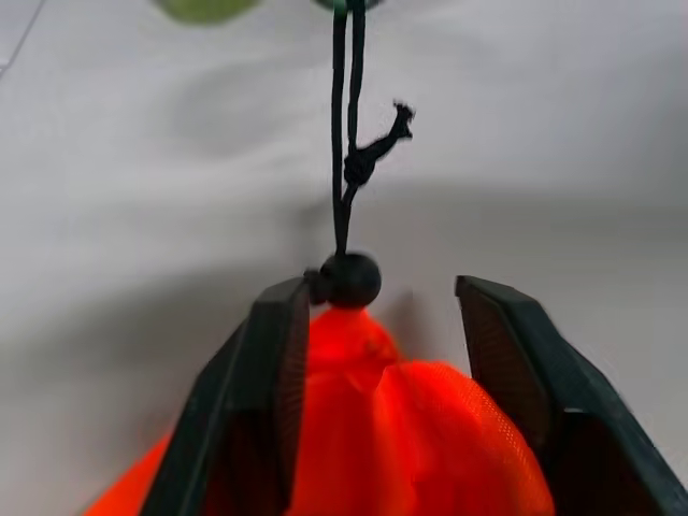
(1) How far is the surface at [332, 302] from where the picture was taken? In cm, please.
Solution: 11.9 cm
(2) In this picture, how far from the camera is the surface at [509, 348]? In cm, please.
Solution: 7.5 cm
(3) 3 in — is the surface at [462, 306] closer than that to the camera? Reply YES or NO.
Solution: NO
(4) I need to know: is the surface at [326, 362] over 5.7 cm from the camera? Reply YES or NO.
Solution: YES
